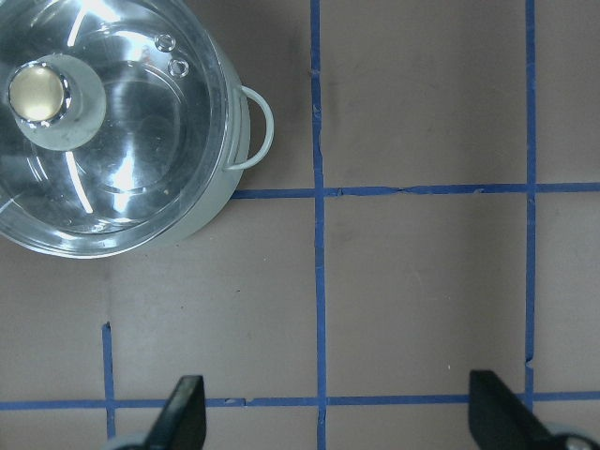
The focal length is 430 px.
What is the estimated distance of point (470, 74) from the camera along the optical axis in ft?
1.550

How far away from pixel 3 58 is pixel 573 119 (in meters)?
0.565

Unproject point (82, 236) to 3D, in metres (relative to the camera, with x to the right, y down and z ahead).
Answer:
(-0.192, 0.013, 0.371)

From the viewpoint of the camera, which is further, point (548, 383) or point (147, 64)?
point (548, 383)

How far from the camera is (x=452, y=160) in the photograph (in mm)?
478

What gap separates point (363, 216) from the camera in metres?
0.482

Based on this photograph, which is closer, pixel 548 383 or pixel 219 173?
pixel 219 173

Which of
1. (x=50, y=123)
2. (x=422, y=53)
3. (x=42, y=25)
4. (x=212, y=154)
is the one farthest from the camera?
(x=422, y=53)

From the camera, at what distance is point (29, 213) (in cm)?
37.1

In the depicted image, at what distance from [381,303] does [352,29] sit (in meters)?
0.303

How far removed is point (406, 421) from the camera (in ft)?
1.621

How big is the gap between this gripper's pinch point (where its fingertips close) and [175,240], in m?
0.295

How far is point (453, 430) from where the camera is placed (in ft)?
1.621

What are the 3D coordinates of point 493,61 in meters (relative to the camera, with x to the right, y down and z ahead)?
(0.205, -0.175, 0.471)

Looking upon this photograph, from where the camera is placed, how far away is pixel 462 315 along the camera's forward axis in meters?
0.487

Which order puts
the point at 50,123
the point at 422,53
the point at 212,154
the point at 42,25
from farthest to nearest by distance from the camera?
the point at 422,53 → the point at 42,25 → the point at 212,154 → the point at 50,123

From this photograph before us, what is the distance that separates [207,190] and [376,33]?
0.869 ft

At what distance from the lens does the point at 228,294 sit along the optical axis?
48.9 cm

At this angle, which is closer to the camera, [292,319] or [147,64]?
[147,64]

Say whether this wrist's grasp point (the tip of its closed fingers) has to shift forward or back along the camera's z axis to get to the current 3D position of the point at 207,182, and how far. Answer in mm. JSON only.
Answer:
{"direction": "forward", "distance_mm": 192}

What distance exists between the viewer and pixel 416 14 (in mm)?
469

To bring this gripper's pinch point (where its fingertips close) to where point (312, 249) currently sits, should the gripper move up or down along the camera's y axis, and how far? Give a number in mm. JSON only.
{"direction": "up", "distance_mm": 29}

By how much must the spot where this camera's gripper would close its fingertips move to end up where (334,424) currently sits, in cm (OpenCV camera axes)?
(2.2, 17.1, 33.6)

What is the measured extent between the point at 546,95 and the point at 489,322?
0.258 meters

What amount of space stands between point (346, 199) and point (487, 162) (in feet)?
0.524

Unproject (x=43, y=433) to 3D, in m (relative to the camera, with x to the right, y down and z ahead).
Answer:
(-0.306, 0.247, 0.502)

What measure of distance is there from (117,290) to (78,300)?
0.155 feet
